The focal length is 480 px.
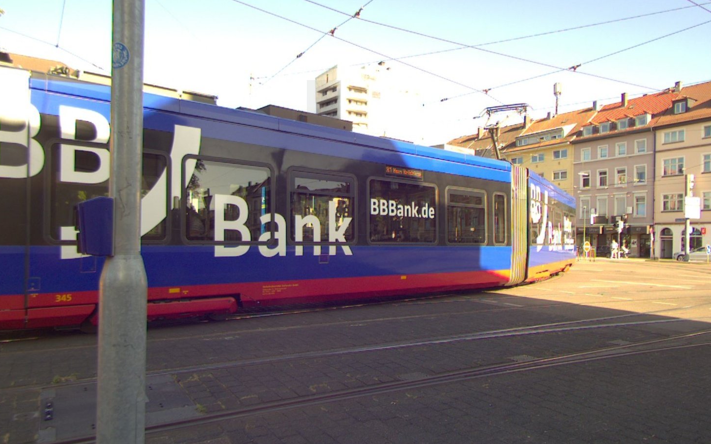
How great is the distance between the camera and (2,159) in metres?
5.48

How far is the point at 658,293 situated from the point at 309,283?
938 centimetres

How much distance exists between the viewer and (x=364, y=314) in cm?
820

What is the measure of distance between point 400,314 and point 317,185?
14.6 feet

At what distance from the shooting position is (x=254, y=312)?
806 cm

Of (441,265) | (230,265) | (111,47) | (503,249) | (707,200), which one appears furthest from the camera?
(707,200)

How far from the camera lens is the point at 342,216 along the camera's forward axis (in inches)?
348

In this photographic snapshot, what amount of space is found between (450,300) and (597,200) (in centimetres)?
5922

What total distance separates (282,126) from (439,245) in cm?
451

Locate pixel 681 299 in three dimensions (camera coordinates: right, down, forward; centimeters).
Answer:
(741, 171, 1128)

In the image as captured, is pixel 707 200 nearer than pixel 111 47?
No

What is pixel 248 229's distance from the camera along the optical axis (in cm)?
766

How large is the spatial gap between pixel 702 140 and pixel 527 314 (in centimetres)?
5612

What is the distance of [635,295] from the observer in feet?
38.9

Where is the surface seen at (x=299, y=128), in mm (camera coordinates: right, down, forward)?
(-967, -1537, 8216)

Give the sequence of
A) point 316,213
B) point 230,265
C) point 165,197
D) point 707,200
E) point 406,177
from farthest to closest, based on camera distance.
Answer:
point 707,200, point 406,177, point 316,213, point 230,265, point 165,197

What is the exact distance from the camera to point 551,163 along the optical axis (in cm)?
6745

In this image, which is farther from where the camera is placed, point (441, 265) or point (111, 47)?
point (441, 265)

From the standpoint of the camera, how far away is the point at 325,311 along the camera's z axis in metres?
8.48

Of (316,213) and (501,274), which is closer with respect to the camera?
(316,213)

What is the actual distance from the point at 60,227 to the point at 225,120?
8.94 feet

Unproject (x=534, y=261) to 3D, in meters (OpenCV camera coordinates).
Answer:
(5.12, 1.09, 14.07)

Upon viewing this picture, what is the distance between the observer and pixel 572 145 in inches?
2557
